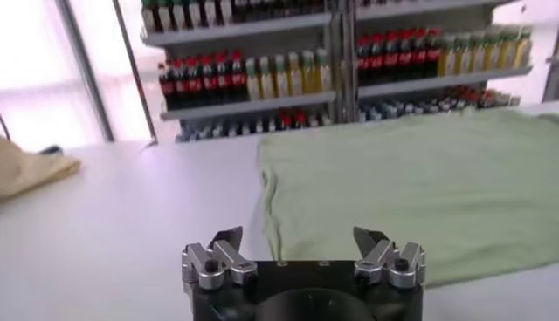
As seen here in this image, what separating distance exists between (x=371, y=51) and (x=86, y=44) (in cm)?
181.7

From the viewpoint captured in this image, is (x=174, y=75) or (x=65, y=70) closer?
(x=174, y=75)

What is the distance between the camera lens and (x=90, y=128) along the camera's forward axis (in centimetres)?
202.4

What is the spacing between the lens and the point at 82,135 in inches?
79.55

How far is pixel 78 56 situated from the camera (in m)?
1.845

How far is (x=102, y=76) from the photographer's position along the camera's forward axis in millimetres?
1970

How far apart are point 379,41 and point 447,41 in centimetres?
26.8

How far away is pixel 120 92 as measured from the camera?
6.723 feet

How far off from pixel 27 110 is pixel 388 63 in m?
2.212

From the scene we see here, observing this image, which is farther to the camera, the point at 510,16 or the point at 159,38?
the point at 510,16

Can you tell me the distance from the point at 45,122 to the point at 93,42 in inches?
24.65

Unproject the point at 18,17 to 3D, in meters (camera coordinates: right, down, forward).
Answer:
(-1.569, -0.867, 1.698)

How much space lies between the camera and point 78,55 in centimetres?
184.4

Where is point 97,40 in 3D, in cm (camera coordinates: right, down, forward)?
(-123.5, -82.2, 189.6)

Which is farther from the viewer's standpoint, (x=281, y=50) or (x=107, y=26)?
(x=107, y=26)

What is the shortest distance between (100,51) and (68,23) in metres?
0.218

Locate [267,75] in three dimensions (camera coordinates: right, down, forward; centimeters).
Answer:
(-5.8, -34.9, 113.5)

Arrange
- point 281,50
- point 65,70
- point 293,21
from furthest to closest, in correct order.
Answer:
point 65,70 → point 281,50 → point 293,21

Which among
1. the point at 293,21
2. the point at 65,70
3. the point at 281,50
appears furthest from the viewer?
the point at 65,70

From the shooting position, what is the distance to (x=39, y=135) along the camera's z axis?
192.8 cm

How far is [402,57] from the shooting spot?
44.77 inches

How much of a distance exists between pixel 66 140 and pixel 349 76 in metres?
1.978

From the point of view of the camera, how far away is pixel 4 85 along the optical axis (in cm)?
178.2
